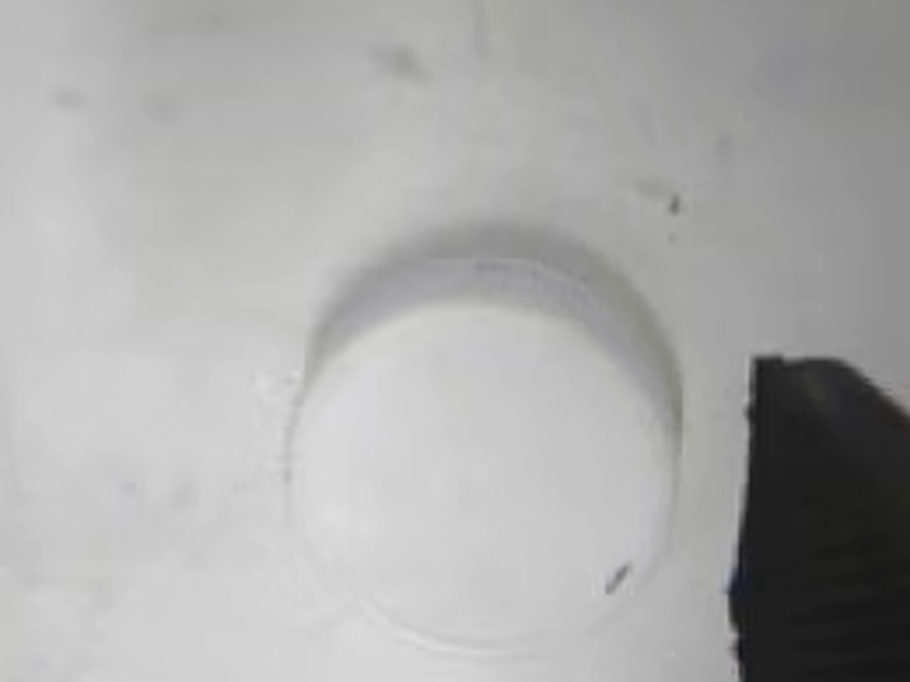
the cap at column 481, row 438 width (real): 0.040 meters.
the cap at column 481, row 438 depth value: 0.179 meters.
